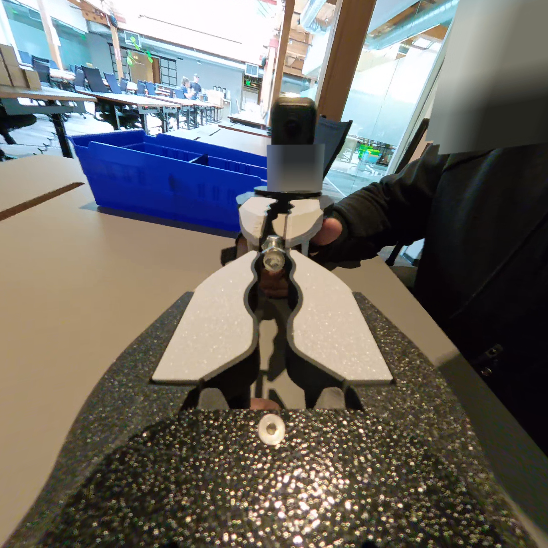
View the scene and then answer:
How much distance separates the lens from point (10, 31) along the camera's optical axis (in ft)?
14.01

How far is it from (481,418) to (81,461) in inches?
11.27

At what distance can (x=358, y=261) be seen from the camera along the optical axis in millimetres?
408

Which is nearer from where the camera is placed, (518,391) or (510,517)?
(510,517)

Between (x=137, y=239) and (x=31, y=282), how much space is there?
0.13 metres

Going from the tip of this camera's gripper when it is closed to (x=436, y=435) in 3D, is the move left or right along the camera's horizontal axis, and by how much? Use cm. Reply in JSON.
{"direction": "right", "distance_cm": 3.8}

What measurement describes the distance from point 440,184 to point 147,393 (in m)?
0.42

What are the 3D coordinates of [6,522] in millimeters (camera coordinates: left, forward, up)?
(128, 110, -119)

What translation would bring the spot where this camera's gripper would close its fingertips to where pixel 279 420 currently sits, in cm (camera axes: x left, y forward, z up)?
(-0.1, -9.2, -4.3)

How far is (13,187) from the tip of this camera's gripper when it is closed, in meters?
0.51

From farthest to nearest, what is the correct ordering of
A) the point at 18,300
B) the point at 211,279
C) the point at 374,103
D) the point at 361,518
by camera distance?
1. the point at 374,103
2. the point at 18,300
3. the point at 211,279
4. the point at 361,518

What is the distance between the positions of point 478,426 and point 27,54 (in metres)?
7.50

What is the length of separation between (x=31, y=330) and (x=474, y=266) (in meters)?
0.45

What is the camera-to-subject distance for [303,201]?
210 mm

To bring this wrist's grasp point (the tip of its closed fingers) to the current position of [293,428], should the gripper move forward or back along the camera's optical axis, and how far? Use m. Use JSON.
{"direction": "back", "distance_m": 0.094}

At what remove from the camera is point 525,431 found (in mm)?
214

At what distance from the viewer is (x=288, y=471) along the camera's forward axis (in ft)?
0.14

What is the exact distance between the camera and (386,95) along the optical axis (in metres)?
3.12

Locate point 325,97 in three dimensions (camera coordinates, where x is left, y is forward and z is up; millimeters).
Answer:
(-326, 1447, 1110)

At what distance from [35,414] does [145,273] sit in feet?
0.52

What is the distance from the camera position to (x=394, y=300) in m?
0.33

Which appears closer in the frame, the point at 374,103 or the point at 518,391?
the point at 518,391

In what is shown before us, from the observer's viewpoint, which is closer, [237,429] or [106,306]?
[237,429]

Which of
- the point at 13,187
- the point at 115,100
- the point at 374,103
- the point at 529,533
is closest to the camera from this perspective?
the point at 529,533

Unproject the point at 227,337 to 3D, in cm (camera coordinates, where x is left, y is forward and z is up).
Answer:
(1.5, 7.6, -2.1)

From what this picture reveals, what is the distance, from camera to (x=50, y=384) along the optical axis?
0.16 metres

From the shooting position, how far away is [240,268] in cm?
11.2
